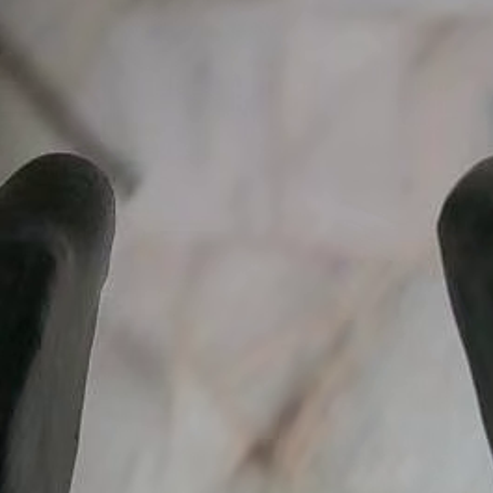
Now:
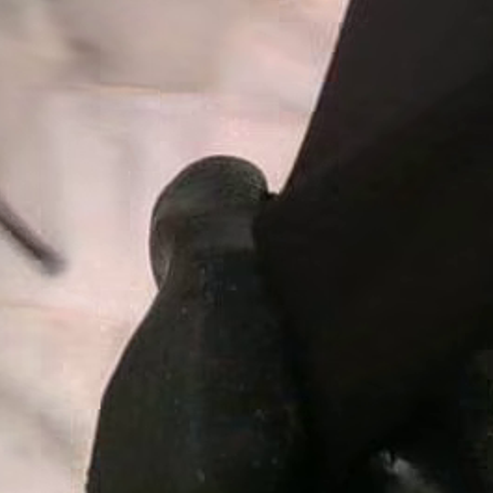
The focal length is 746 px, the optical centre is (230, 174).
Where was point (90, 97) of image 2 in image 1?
[158, 12]
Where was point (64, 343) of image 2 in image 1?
[140, 260]
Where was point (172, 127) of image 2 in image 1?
[242, 34]
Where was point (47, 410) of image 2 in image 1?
[126, 328]
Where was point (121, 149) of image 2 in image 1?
[192, 62]
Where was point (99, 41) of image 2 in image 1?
out of view
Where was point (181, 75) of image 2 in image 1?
out of view
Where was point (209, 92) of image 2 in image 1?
out of view
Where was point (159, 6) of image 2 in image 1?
out of view
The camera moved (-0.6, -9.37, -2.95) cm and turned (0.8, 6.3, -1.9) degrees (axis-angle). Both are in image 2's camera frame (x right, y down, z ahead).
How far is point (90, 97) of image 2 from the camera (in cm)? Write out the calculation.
In image 1: (158, 12)
Lens distortion: small
Without the rotation = (158, 12) rotated by (-0.8, -6.3, 1.9) degrees = (80, 17)
Parallax in y = 17 - 97 = -80 px
Pixels from centre = 17 - 174 = -157 px
Depth = (focal length × move down - pixels from centre × move ahead) / parallax = (746 × (-9.37) - (-157) × (-2.95)) / (-80) = (-6990.02 - 463.15) / (-80) = -7453.17 / (-80) = 93.2 cm
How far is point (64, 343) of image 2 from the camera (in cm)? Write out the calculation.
In image 1: (140, 260)
Lens distortion: small
Without the rotation = (140, 260) rotated by (-0.8, -6.3, 1.9) degrees = (52, 268)
Parallax in y = 268 - 343 = -75 px
Pixels from centre = 268 - 174 = 94 px
Depth = (focal length × move down - pixels from centre × move ahead) / parallax = (746 × (-9.37) - 94 × (-2.95)) / (-75) = (-6990.02 - (-277.3)) / (-75) = -6712.72 / (-75) = 89.5 cm
